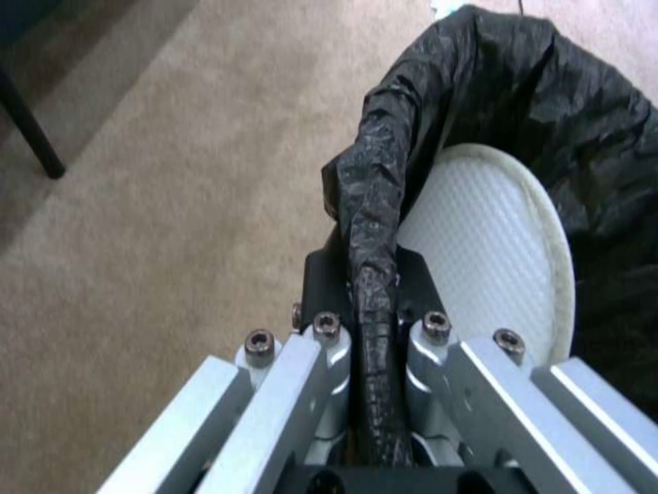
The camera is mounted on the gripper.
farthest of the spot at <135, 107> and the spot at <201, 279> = spot at <135, 107>
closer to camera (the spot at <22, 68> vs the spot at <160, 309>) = spot at <160, 309>
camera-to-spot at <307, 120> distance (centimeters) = 71
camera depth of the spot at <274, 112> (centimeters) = 71
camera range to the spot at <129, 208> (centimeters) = 56
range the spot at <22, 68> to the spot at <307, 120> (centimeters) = 56
